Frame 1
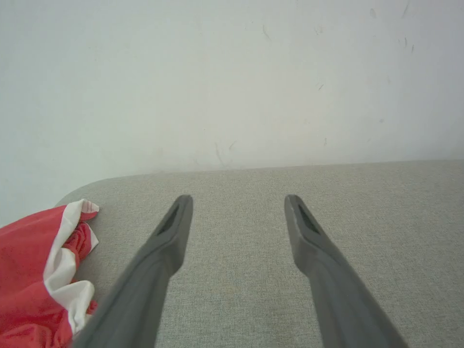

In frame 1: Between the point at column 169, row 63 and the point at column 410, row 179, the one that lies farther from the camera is the point at column 169, row 63.
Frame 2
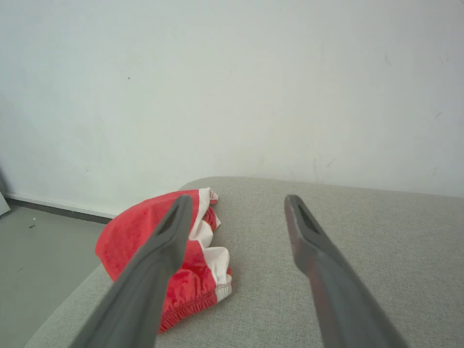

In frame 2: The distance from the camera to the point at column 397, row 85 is 450 mm.
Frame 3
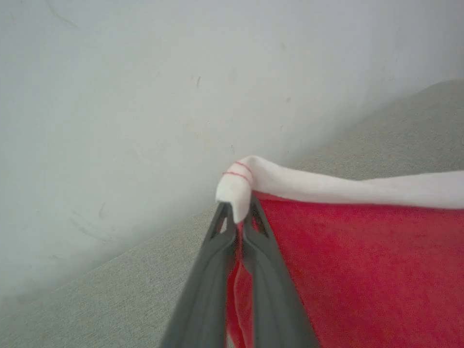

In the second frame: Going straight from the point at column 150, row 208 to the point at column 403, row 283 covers 302 mm.
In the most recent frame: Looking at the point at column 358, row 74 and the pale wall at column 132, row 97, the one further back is the point at column 358, row 74.
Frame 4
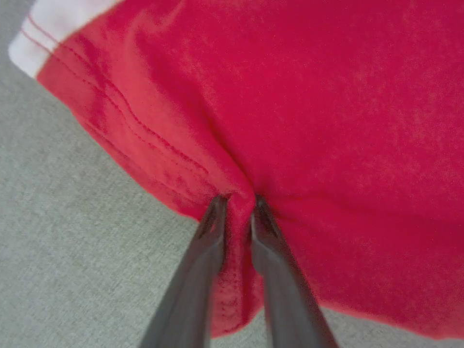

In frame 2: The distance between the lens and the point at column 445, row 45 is 389 mm.
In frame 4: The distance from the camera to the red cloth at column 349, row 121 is 106 mm.
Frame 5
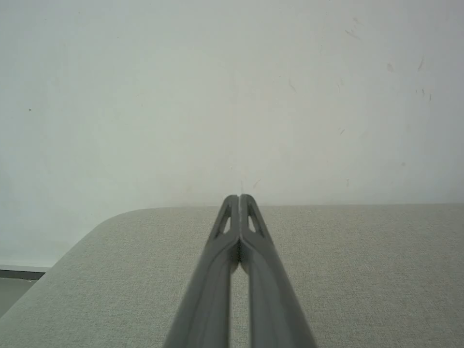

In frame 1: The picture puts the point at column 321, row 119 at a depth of 543 mm.
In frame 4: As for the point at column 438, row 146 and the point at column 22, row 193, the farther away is the point at column 22, row 193.
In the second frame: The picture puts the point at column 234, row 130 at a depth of 637 mm.
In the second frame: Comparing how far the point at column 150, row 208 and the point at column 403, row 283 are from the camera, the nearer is the point at column 403, row 283.
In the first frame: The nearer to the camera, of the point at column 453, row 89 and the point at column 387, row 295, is the point at column 387, row 295.
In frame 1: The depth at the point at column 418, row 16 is 408 mm.
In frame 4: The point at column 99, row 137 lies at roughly 123 mm from the camera.
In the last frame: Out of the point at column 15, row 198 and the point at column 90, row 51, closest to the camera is the point at column 90, row 51.
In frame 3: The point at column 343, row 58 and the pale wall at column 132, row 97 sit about 364 mm from each other.
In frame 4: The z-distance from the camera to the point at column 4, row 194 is 134 mm.
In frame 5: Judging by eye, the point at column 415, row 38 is 431 mm from the camera.
